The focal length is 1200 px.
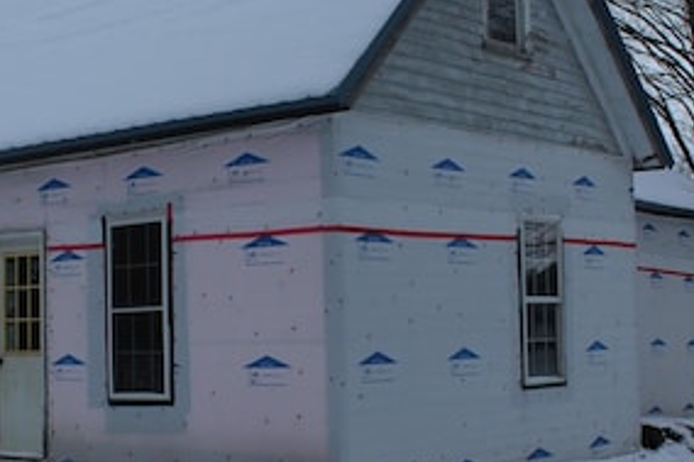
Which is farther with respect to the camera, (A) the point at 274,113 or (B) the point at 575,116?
(B) the point at 575,116

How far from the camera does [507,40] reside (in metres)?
12.4

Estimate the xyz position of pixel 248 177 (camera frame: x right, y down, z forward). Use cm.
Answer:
(-86, -46, 1037)

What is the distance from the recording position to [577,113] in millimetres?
13320

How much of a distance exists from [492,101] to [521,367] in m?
2.64

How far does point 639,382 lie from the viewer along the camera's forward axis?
14783mm

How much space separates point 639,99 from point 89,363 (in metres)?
6.76

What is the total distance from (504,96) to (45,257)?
486 centimetres

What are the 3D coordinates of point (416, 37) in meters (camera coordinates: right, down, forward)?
(0.63, -1.75, 11.00)

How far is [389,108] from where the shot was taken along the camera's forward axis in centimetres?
1058

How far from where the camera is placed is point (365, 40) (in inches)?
394

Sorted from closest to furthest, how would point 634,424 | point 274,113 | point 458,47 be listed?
point 274,113
point 458,47
point 634,424

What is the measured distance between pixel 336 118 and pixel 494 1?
3.10 meters

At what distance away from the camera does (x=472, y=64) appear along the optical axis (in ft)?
38.3

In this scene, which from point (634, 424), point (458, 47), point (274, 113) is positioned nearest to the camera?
point (274, 113)

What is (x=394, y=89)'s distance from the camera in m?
10.7

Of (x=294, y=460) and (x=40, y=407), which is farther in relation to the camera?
(x=40, y=407)

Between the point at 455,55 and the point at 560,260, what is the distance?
2629 mm

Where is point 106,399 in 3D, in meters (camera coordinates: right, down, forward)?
(-2.28, 1.60, 11.22)

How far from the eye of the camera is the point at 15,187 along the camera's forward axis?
12.2 metres

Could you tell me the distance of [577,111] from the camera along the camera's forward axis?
13321 millimetres

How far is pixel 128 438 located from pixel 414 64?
14.2 feet
